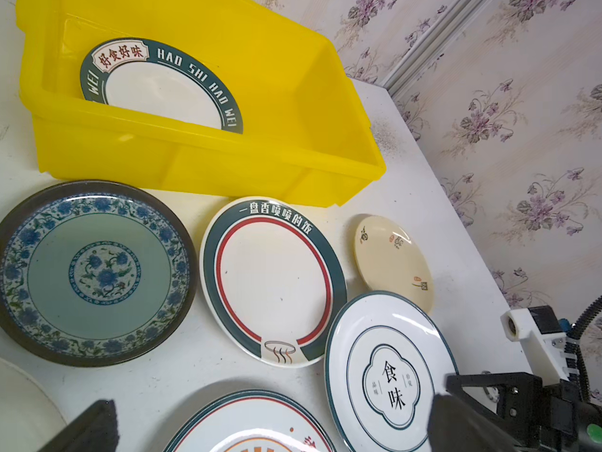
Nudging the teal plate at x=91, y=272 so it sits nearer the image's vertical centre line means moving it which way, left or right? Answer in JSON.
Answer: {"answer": "right"}
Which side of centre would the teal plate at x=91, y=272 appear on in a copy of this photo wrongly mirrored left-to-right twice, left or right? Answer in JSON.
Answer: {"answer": "left"}
